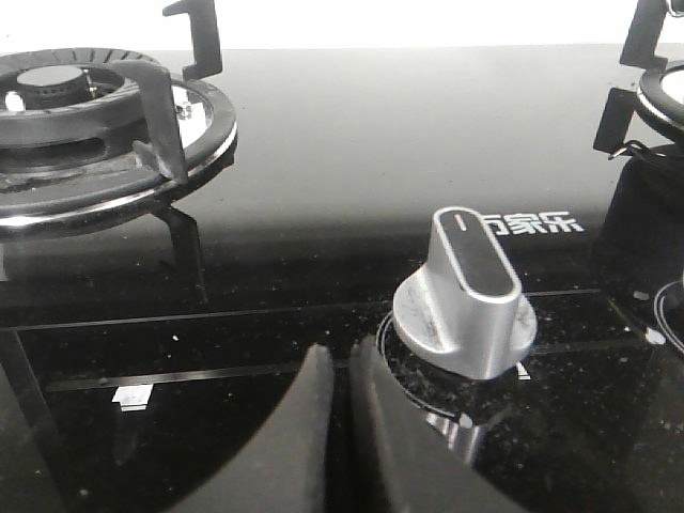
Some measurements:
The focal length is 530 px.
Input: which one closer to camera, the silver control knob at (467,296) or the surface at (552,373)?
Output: silver control knob at (467,296)
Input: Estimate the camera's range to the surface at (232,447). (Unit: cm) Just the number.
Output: 14.6
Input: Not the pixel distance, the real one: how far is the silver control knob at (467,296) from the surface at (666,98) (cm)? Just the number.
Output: 28.1
